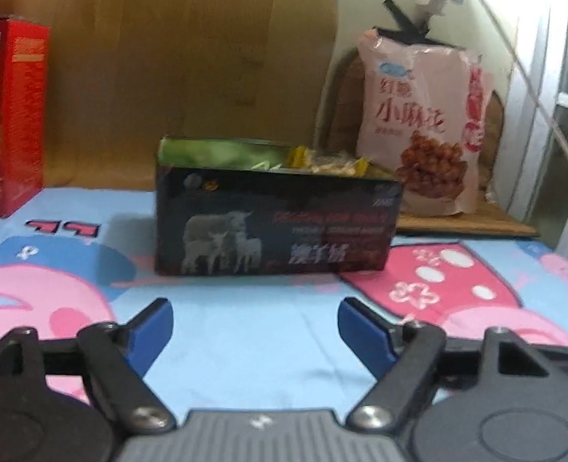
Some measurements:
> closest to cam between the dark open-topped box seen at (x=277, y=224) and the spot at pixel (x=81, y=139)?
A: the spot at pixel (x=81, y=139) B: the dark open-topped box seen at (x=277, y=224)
B
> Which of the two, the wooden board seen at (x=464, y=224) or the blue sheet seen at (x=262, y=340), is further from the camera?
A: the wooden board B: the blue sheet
A
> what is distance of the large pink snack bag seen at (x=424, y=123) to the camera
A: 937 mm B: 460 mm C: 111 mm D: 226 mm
B
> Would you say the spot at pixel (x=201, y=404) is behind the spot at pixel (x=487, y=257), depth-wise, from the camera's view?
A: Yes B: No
B
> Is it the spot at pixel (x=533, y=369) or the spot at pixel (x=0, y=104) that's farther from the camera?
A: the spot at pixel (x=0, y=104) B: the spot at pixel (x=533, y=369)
A
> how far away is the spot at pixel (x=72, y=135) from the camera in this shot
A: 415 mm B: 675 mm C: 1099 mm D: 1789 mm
A
